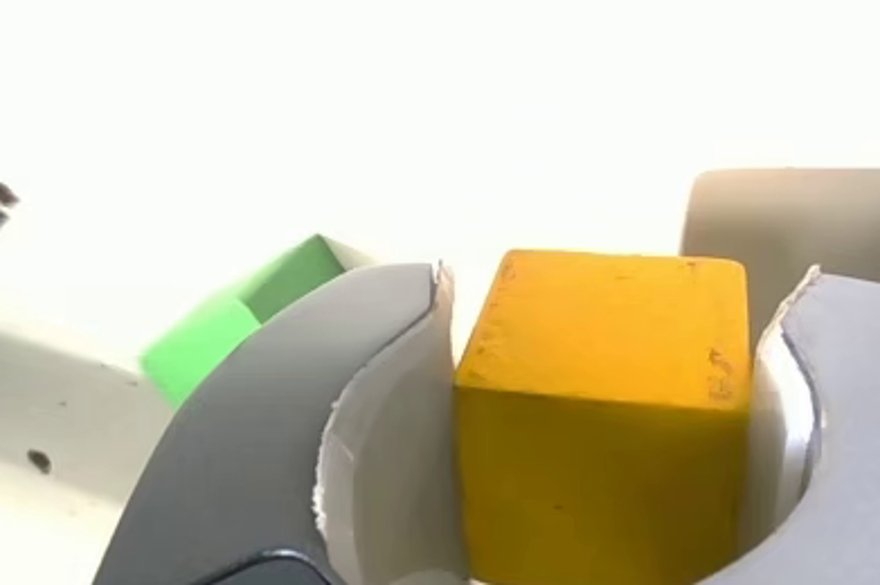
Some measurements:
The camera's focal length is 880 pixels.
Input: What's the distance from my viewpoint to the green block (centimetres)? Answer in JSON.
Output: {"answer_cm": 20.8}
